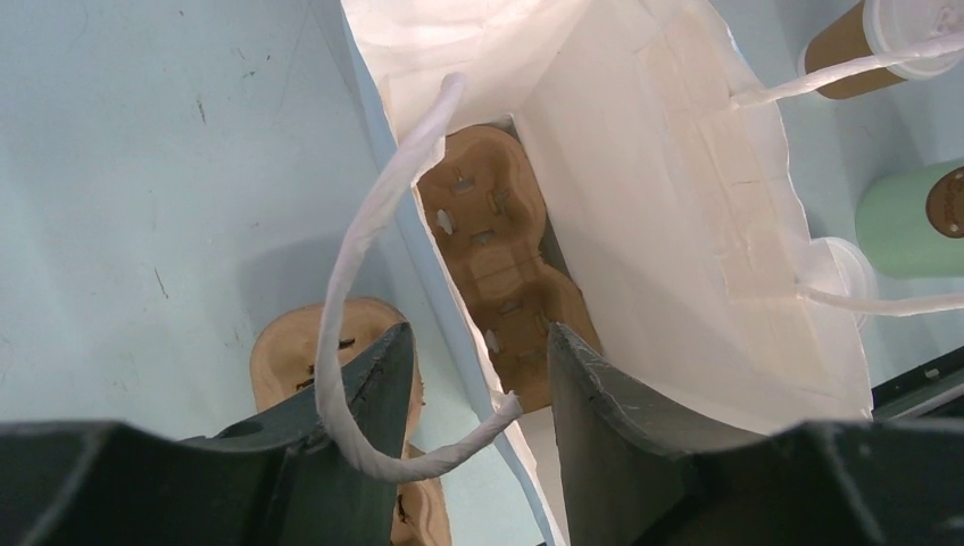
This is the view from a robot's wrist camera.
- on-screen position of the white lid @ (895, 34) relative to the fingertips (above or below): Above.
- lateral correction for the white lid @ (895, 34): Right.
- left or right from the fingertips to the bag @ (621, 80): Right.
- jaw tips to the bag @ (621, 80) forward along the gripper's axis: 14.2 centimeters.
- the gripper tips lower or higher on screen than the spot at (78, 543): Higher.
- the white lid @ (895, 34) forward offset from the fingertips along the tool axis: 29.3 centimeters.
